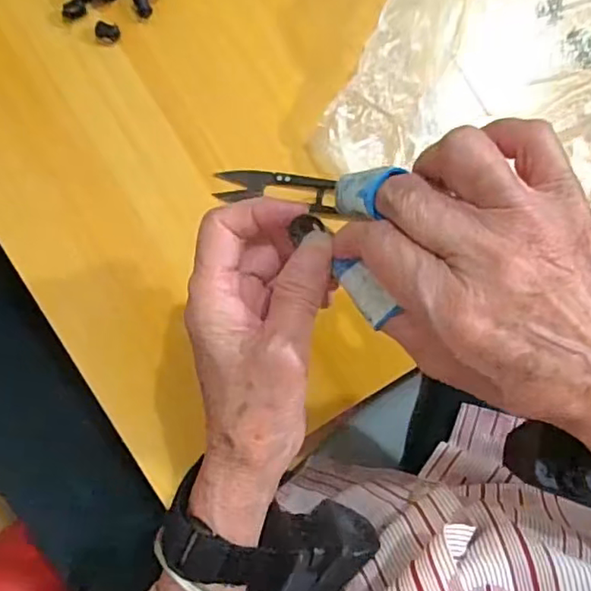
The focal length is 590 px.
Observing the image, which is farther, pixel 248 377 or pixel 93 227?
pixel 93 227

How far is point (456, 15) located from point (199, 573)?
338mm

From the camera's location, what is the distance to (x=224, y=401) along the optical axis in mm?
246

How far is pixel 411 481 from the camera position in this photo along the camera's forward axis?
0.362 m

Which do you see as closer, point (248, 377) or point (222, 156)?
point (248, 377)

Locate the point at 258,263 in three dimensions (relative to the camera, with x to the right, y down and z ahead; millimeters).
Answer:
(-18, -15, 277)

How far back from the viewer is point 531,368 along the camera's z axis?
8.36 inches

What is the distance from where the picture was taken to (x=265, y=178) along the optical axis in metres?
0.367

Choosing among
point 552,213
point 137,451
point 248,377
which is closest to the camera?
point 552,213

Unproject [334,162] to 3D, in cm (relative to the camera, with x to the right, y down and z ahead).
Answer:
(2.3, -7.9, 35.3)

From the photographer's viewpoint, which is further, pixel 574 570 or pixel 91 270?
pixel 91 270

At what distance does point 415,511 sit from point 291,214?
0.171 m

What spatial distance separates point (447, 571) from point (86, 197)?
29.1cm

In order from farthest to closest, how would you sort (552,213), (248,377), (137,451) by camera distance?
(137,451)
(248,377)
(552,213)

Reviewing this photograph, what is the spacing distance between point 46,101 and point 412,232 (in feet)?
0.875

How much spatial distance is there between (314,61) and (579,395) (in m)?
0.247

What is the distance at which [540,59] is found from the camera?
365mm

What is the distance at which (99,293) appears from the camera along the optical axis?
36.3 cm

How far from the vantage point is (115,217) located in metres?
0.366

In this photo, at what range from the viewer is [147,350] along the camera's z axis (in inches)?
14.36

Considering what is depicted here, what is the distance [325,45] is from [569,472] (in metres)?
0.271

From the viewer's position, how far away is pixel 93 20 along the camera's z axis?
0.367 m

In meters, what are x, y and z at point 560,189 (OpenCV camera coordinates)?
(0.094, -0.037, 0.214)
